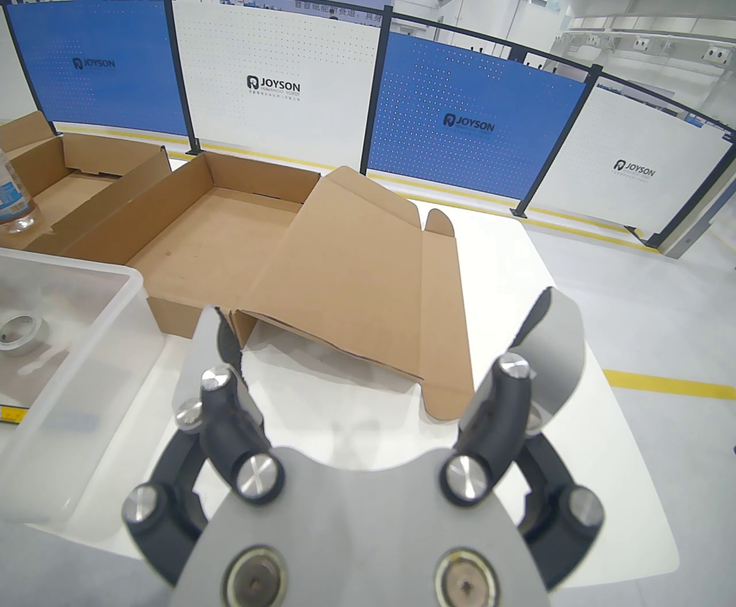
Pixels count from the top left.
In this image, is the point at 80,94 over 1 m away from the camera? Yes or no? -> yes
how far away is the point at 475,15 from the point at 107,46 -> 2.79 m
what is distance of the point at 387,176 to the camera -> 2.42 m
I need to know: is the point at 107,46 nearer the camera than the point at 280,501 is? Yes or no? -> no
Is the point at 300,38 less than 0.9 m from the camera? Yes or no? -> no
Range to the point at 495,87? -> 1.84 m
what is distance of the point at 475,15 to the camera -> 1.91 m
